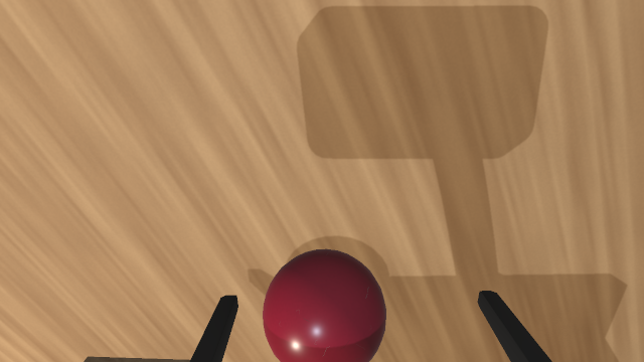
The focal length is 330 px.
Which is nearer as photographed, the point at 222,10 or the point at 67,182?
the point at 222,10

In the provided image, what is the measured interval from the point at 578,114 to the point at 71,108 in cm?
15.9

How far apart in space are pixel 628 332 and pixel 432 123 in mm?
130

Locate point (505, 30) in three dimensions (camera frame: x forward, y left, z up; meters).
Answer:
(0.095, -0.052, 0.043)

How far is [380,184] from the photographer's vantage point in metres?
0.115

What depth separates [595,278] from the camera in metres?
0.130

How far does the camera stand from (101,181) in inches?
4.54

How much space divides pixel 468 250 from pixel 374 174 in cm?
4.8

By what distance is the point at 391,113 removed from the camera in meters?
0.105

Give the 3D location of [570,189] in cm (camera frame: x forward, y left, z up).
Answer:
(11.5, -8.5, -0.3)

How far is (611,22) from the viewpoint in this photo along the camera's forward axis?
94 mm

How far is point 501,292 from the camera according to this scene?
13.3 centimetres

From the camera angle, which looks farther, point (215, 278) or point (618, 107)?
point (215, 278)

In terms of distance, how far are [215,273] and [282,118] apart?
0.223 feet

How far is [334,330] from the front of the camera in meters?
0.091

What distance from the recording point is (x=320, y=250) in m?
0.111
